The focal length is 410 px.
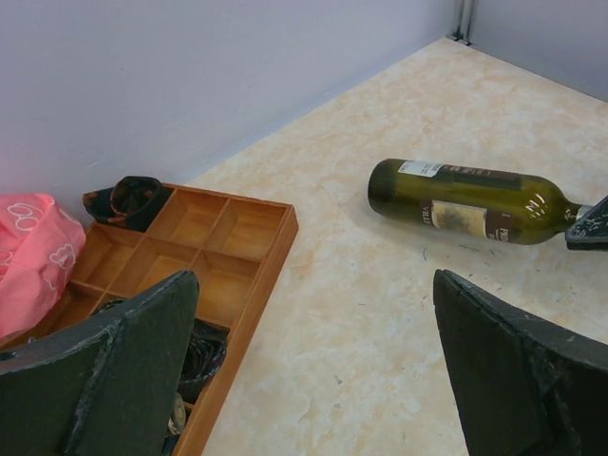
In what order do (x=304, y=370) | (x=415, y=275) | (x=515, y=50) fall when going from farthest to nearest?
(x=515, y=50), (x=415, y=275), (x=304, y=370)

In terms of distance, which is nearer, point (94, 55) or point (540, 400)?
point (540, 400)

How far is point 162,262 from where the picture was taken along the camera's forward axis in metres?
0.546

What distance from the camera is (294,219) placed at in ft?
1.753

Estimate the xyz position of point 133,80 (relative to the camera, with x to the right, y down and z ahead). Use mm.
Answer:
(-220, -191, 533)

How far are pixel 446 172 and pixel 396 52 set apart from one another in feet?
1.435

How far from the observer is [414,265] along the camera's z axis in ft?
1.626

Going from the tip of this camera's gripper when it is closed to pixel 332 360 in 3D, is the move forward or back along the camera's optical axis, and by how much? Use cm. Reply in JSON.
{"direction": "forward", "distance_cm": 28.9}

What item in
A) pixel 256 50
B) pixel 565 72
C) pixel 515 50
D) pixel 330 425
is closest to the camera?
pixel 330 425

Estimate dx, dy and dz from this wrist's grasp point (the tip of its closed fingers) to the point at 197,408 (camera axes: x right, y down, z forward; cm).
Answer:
(-10.1, 14.6, 22.6)

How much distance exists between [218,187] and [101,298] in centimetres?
23.8

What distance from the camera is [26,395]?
6.2 centimetres

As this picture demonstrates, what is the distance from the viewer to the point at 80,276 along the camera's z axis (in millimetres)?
529

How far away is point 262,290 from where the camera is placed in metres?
0.472

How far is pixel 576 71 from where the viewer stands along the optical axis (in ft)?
2.326

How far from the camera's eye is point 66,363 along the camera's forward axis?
0.072 m

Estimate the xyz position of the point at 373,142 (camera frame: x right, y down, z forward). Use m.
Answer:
(0.111, -0.136, 0.648)

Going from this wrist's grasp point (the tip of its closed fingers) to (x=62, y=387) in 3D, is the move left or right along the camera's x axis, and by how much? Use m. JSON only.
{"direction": "left", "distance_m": 0.045}

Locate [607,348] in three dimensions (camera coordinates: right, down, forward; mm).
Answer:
(60, 24, 79)

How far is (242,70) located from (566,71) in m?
0.578

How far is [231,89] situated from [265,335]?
0.374m

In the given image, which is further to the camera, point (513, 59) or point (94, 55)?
point (513, 59)

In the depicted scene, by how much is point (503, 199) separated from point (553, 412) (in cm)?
37.5

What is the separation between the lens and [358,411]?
0.402m

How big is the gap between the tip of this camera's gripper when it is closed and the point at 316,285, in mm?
353

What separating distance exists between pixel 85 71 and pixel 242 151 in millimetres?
252

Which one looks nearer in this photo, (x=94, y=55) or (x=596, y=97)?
(x=94, y=55)
